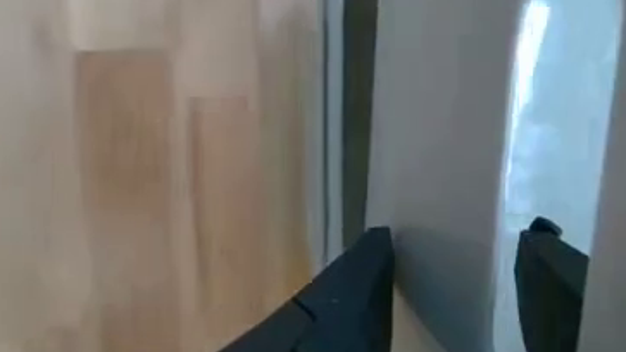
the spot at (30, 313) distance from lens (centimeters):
25.9
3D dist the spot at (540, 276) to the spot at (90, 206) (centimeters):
21.7
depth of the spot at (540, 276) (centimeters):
8.5
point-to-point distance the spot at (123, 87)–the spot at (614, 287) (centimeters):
23.4
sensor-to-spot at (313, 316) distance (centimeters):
7.0
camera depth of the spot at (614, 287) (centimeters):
5.6
